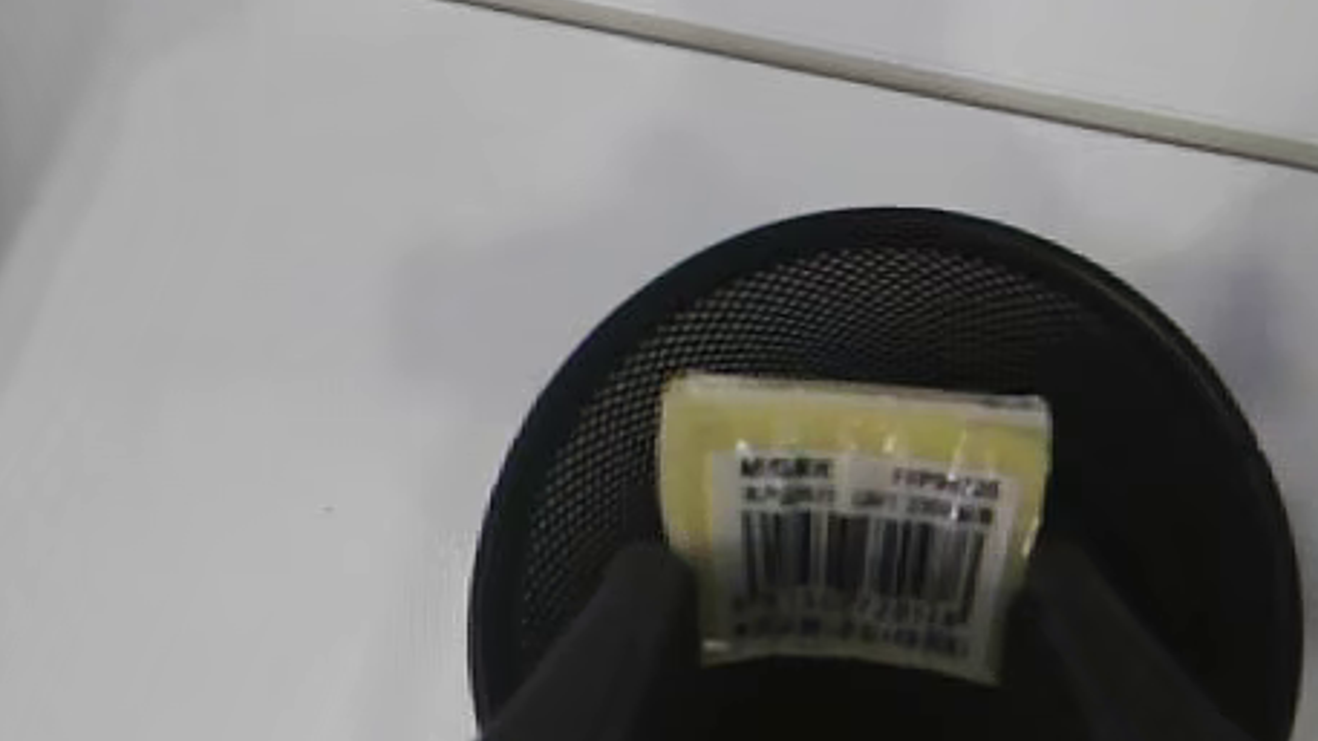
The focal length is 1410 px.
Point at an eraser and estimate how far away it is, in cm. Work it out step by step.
Location: (855, 520)
Edge pixels: (659, 512), (1036, 541)
Span in pixels = √((1036 - 659)² + (541 - 512)²) = 378 px
True span ≈ 3.0 cm
Depth = focal length × true span / span in pixels = 1410 × 3.0 / 378 = 11.2 cm
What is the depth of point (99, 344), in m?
0.276
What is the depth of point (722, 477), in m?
0.111
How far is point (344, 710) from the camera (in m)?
0.248
